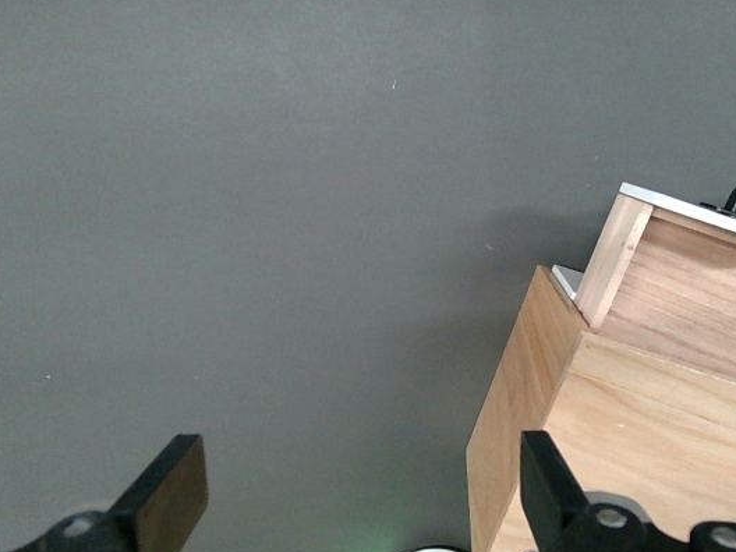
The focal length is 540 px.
Q1. Find the distance between the cabinet near column 672, row 453 and the camera.
A1. About 16.4 in

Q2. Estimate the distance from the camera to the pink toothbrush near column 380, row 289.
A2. No pink toothbrush in view

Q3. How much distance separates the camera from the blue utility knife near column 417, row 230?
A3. Not in frame

